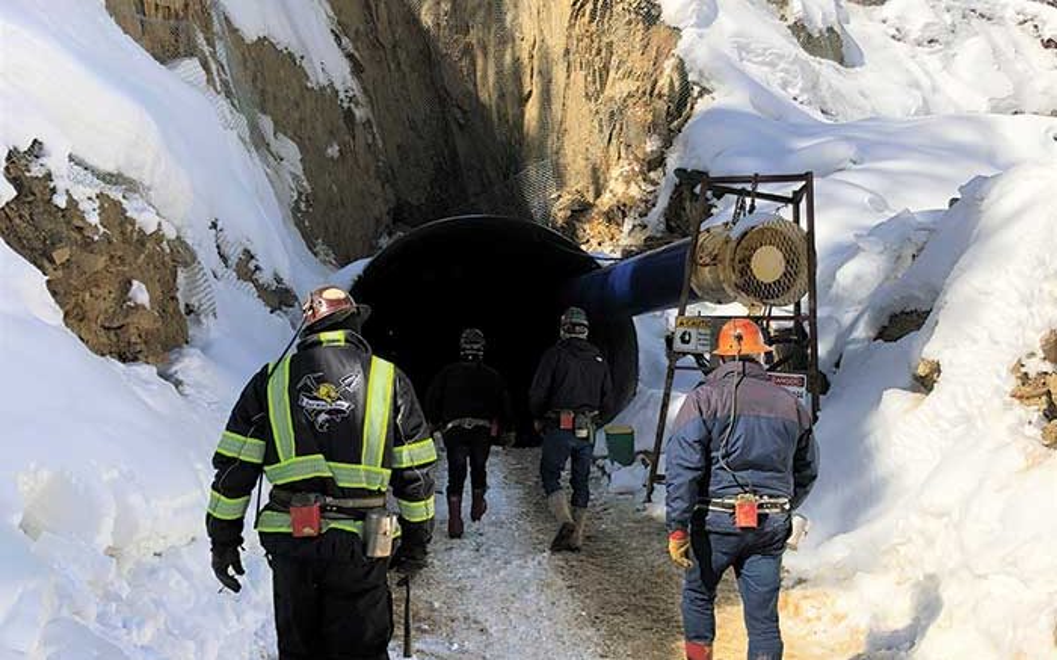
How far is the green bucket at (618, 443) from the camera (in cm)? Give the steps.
Edge pixels: (621, 425), (621, 465)
True size ~ 40.3 cm
Apparent size = 465 - 425 = 40 px
Focal length ~ 910 px
Distance = focal length * true size / apparent size = 910 * 40.3 / 40 = 916.8 cm
